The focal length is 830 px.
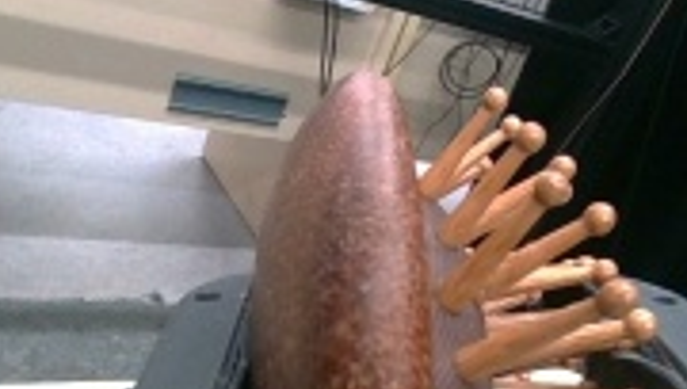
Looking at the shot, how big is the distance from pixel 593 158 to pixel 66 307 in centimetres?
90.7

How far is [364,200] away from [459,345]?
0.025 meters

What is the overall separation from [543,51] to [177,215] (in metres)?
0.867

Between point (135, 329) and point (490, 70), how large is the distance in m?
0.823

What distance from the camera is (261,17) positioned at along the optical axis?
1.383 m

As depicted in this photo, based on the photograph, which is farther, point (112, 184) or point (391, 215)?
point (112, 184)

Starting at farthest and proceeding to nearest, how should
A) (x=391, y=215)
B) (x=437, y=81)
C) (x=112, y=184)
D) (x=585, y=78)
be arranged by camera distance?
(x=112, y=184)
(x=437, y=81)
(x=585, y=78)
(x=391, y=215)

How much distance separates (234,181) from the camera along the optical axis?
195.0 cm

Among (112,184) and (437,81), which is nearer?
(437,81)

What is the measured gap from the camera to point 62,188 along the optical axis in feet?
5.671

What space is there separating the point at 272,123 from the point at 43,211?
0.500 metres

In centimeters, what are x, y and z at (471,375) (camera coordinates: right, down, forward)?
(1.5, 2.1, 9.3)

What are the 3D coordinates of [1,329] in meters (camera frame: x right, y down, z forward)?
(-0.538, 0.214, 1.288)

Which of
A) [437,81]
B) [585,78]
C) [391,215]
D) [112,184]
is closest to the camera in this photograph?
[391,215]

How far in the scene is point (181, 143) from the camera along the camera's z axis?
2127mm

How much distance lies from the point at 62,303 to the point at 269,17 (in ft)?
1.934

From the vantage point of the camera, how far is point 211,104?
4.707 ft

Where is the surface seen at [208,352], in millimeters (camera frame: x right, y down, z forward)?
(-15, 18, 90)

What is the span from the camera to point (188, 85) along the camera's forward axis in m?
1.403

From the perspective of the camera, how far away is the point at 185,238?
172.8 centimetres

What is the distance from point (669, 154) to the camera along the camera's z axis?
139.4cm

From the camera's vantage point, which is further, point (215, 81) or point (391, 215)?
point (215, 81)

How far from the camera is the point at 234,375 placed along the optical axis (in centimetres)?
8.9
